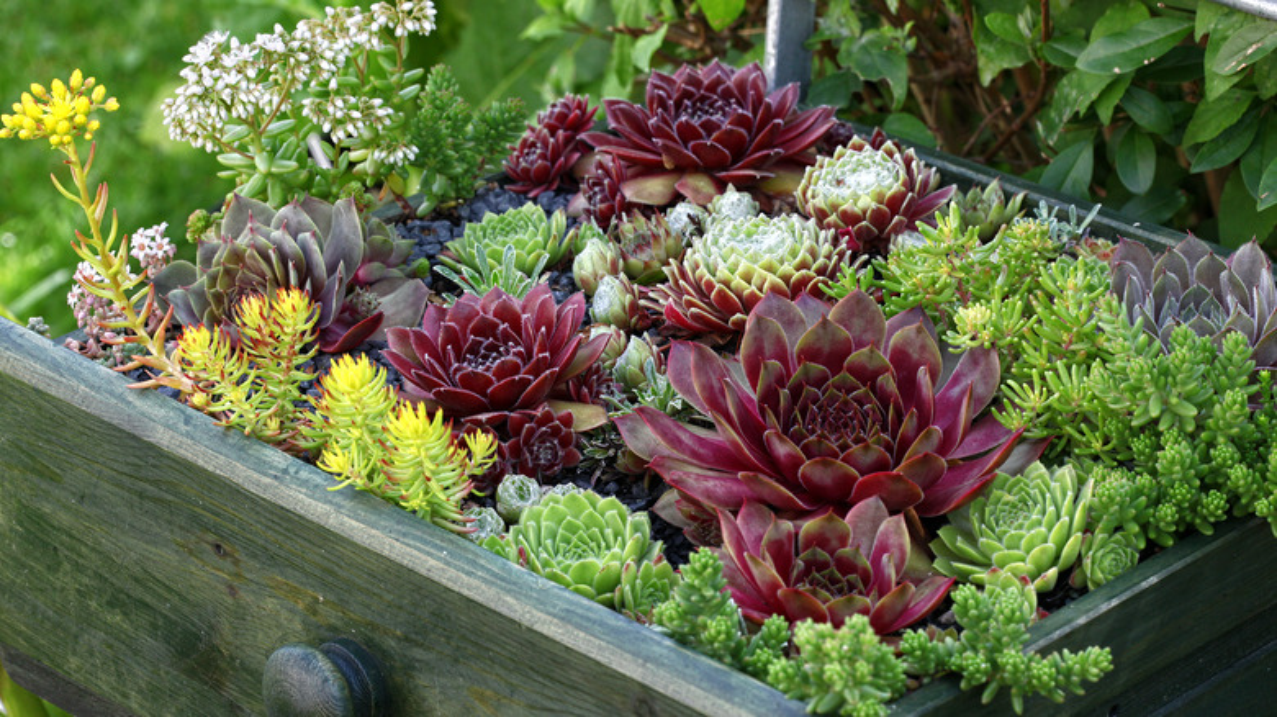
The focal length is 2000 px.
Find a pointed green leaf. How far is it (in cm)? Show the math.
Position in the image: (1133, 46)
Edge pixels: (1078, 66), (1191, 25)
Size in pixels = sqrt((1191 - 1078)**2 + (66 - 25)**2) = 120 px
Actual size ~ 5.2 cm
Distance = focal length * actual size / size in pixels = 2000 * 5.2 / 120 = 86.7 cm
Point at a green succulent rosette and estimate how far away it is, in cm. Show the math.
Position in the image: (590, 550)
Edge pixels: (513, 526), (673, 578)
Size in pixels = sqrt((673 - 513)**2 + (578 - 526)**2) = 168 px
Actual size ~ 5.8 cm
Distance = focal length * actual size / size in pixels = 2000 * 5.8 / 168 = 69.0 cm
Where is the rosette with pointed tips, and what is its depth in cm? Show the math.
Position in the image: (827, 416)
Edge pixels: (614, 419), (1017, 432)
Size in pixels = sqrt((1017 - 614)**2 + (432 - 419)**2) = 403 px
Actual size ~ 14.0 cm
Distance = focal length * actual size / size in pixels = 2000 * 14.0 / 403 = 69.5 cm
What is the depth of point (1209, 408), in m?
0.677
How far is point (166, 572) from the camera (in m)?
0.769
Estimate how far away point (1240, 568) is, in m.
0.690
